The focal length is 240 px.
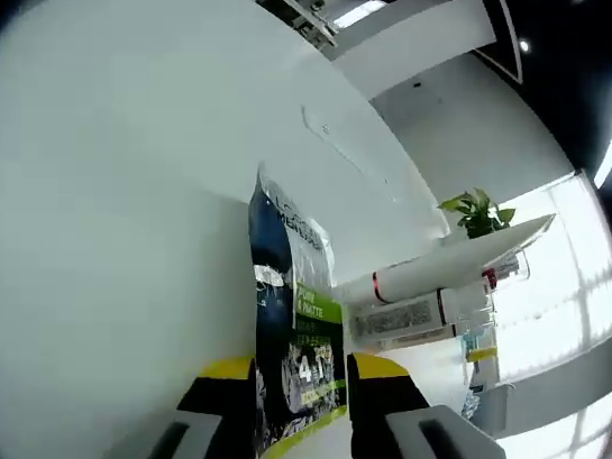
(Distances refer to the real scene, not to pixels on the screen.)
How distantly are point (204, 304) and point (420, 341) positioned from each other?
185 millimetres

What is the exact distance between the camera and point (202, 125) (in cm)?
15.3

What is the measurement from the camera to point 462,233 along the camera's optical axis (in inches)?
32.80

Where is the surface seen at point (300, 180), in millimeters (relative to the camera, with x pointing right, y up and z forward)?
(-5, 47, 220)

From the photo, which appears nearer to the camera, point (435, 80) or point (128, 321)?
point (128, 321)

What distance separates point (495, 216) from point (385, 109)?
2700 millimetres

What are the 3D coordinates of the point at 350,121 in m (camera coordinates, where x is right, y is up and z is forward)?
(0.094, 0.227, 0.455)

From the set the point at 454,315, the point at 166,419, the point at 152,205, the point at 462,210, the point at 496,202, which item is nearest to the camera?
the point at 166,419

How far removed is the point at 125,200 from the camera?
9.5cm

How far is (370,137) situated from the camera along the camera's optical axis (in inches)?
20.95

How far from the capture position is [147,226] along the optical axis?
0.101m

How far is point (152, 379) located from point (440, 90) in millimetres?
3545

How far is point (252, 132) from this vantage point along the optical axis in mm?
194

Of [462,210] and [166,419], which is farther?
[462,210]

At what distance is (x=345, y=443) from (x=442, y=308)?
0.133 meters

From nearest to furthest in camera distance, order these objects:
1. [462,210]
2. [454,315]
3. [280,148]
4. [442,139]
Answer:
[454,315] → [280,148] → [462,210] → [442,139]

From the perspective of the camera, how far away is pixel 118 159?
97 millimetres

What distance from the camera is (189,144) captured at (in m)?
0.139

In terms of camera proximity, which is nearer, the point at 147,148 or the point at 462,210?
the point at 147,148

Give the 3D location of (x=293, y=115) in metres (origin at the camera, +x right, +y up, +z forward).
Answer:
(-0.015, 0.143, 0.271)

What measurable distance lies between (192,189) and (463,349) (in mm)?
926

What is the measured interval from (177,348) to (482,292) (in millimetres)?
192

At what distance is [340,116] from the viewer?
41.9 cm
